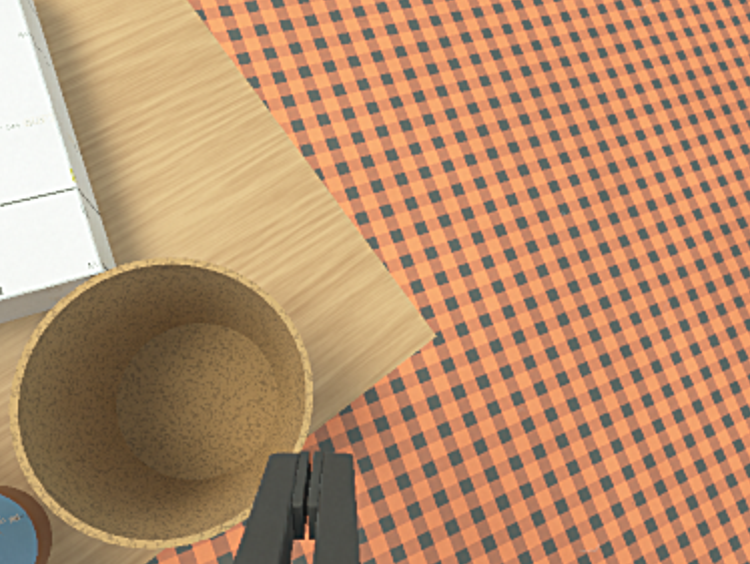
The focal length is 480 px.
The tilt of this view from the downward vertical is 20 degrees.
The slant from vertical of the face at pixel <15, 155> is 90 degrees.
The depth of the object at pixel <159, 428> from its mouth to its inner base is 7.8cm.
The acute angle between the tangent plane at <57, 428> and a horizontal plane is 88 degrees.
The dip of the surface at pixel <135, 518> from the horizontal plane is 88 degrees.
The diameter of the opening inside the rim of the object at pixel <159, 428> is 8.6cm.
